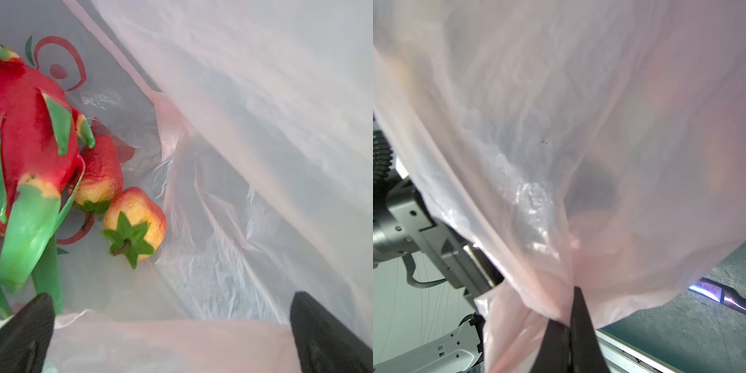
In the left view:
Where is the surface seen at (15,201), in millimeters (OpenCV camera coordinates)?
(-109, 9, 156)

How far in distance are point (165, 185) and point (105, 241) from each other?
0.092 metres

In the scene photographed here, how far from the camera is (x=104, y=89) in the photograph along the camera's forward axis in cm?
28.4

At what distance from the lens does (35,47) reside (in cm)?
24.2

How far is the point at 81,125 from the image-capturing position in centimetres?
20.9

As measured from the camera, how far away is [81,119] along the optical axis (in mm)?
207

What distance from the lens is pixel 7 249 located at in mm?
160

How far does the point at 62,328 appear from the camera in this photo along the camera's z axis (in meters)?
0.238

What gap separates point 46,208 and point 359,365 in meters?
0.172

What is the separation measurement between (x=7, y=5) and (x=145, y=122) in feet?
0.569

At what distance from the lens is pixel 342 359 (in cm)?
7.5

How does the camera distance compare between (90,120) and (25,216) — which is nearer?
(25,216)

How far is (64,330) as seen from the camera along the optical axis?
23.8cm

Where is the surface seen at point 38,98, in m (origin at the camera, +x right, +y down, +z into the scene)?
(-0.102, -0.057, 0.166)

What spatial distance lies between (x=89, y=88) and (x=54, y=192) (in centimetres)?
14.7

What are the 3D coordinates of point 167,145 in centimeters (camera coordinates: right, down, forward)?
(-2.5, -5.0, 32.2)

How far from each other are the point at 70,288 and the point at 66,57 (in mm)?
223

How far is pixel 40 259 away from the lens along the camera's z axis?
0.623 ft

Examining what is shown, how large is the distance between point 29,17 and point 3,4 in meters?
0.023
